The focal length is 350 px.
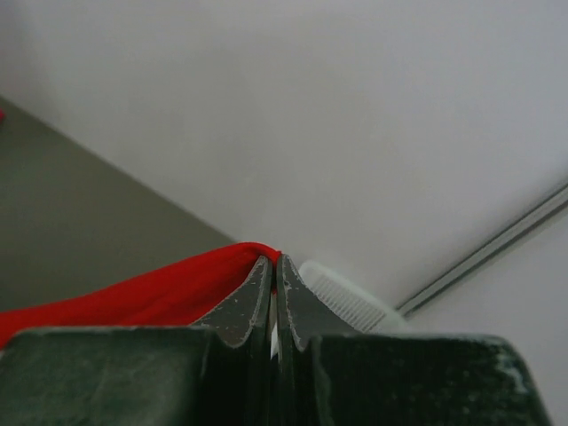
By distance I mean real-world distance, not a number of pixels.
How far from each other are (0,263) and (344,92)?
24.68 inches

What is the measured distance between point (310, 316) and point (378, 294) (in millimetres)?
725

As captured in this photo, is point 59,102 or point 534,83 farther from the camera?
point 59,102

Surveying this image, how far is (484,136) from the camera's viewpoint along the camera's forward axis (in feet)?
1.705

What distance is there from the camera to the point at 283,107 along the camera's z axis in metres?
0.591

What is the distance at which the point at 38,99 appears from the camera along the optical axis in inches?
29.27

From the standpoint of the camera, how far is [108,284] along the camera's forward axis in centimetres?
62.4

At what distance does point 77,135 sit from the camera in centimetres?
76.7

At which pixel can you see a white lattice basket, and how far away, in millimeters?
(342, 297), 740 millimeters

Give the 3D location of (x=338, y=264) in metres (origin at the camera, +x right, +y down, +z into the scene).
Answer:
(0.118, 0.103, 0.749)

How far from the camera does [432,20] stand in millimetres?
463

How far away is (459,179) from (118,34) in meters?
0.635

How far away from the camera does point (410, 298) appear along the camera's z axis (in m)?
0.743

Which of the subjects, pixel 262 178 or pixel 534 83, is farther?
pixel 262 178

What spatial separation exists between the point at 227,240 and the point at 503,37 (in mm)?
622

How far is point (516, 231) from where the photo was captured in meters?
0.562

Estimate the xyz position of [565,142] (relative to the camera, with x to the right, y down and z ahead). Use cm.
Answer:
(40.2, -10.5, 49.0)

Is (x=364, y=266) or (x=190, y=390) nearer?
(x=190, y=390)
